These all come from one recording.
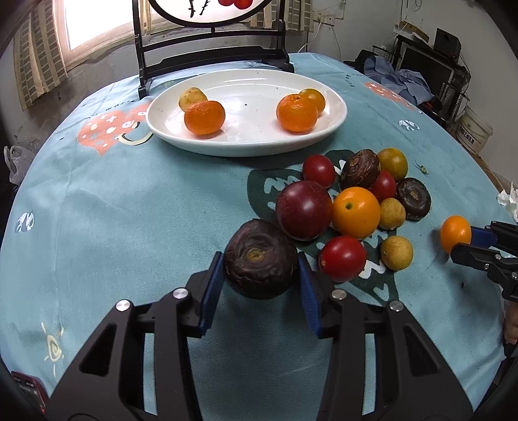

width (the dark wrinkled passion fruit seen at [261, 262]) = 43 mm.
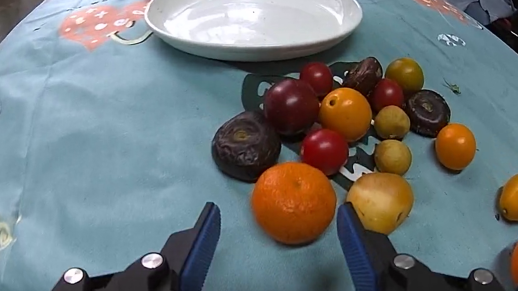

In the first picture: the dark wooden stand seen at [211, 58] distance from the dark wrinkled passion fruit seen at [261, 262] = 471 mm.
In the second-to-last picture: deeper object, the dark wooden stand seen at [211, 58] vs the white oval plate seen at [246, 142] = The dark wooden stand.
